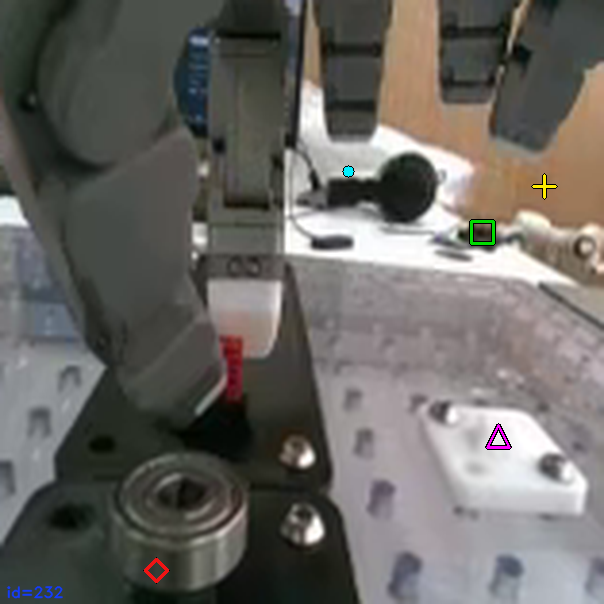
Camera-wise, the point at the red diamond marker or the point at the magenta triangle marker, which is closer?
The point at the red diamond marker
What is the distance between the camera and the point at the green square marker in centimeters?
About 89.5 cm
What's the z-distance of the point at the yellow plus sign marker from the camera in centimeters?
About 264.9 cm
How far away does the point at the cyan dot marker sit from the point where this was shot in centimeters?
About 106.8 cm
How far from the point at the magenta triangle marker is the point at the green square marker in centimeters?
About 78.5 cm
